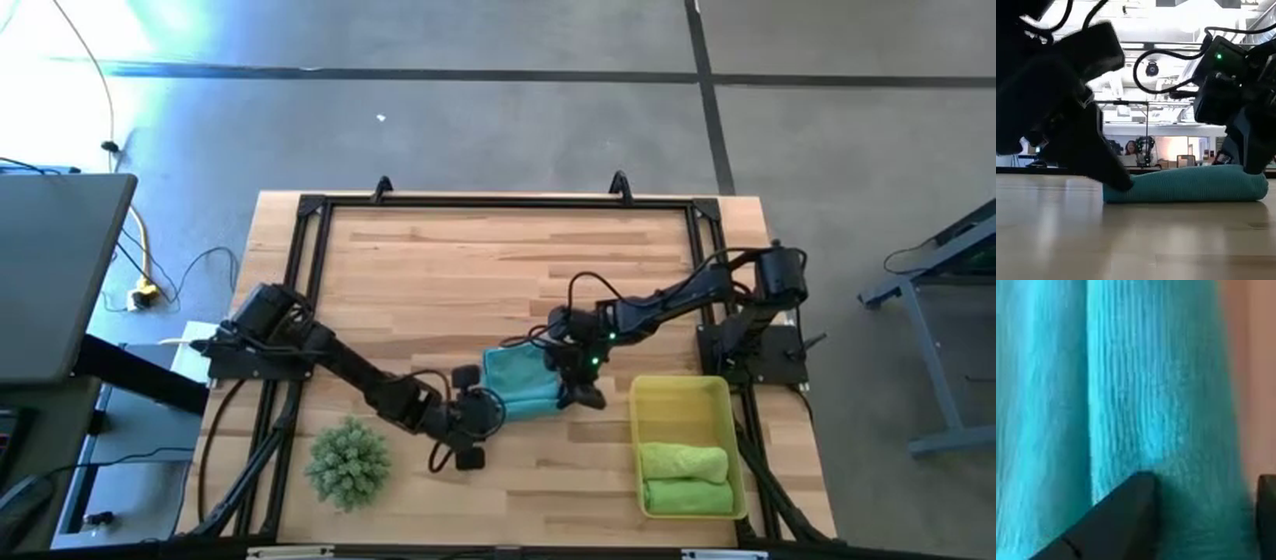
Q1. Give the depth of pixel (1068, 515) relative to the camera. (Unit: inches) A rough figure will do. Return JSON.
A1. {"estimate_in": 5}

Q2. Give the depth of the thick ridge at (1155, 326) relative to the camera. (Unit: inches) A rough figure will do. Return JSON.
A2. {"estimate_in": 5}

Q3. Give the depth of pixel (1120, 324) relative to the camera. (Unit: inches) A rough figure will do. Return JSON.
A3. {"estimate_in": 5}

